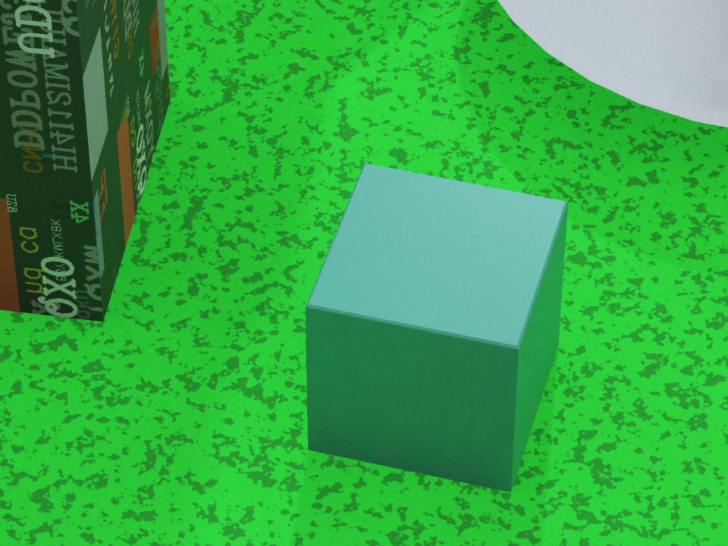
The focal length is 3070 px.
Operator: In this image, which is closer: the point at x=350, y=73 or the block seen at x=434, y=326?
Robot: The point at x=350, y=73 and the block seen at x=434, y=326 differ in depth, and the closer of them is the block seen at x=434, y=326.
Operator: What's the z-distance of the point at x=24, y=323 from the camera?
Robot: Seen from the camera, the point at x=24, y=323 lies at a depth of 31.2 inches.
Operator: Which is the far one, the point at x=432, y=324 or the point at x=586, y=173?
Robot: Between the point at x=586, y=173 and the point at x=432, y=324, the one that lies farther from the camera is the point at x=586, y=173.
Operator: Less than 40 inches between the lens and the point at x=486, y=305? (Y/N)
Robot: Y.
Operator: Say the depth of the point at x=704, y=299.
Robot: Measured from the camera, the point at x=704, y=299 is 31.5 inches away.
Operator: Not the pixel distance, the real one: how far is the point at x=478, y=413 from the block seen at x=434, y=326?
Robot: The point at x=478, y=413 and the block seen at x=434, y=326 sit about 1.1 inches from each other.
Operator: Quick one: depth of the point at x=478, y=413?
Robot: The point at x=478, y=413 sits 28.9 inches from the camera.
